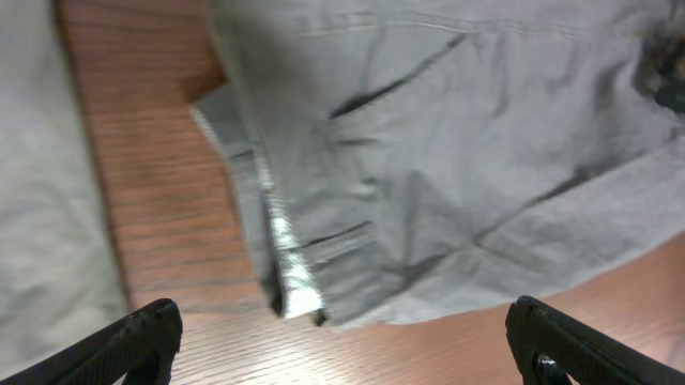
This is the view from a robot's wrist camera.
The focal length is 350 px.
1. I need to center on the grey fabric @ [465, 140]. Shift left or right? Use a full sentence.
Measured against the claw, the grey fabric @ [465, 140] lies right.
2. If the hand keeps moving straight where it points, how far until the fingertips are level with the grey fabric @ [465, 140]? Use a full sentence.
Ignoring sideways offset, the grey fabric @ [465, 140] is ahead of the fingertips along the approach axis by 22.0 centimeters.
